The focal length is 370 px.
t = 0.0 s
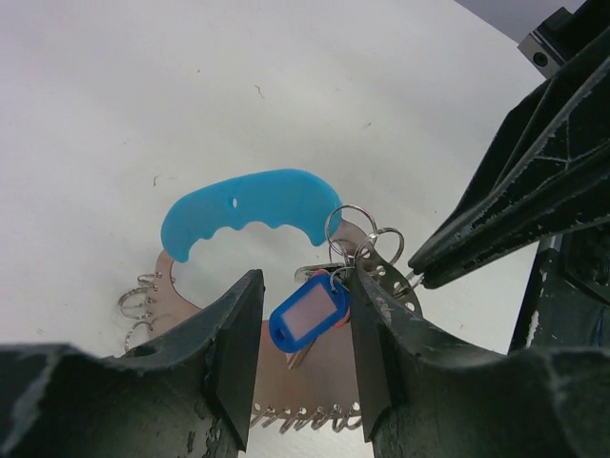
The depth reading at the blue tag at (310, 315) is 16 cm.
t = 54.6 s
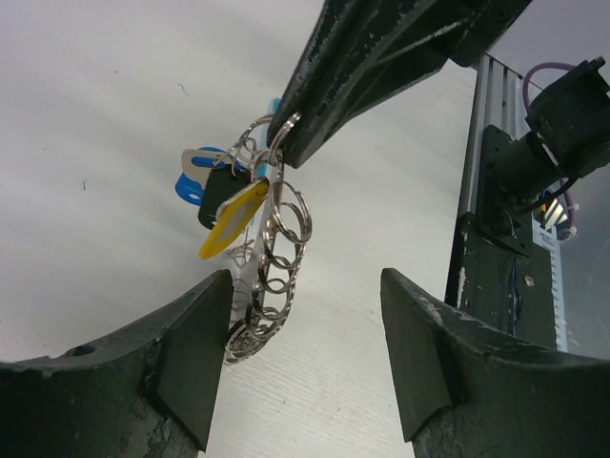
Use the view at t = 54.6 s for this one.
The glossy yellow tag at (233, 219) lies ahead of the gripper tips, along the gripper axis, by 1 cm.
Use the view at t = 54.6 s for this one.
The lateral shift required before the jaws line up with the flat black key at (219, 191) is 3 cm left.
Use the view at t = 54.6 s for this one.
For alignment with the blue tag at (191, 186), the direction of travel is left.
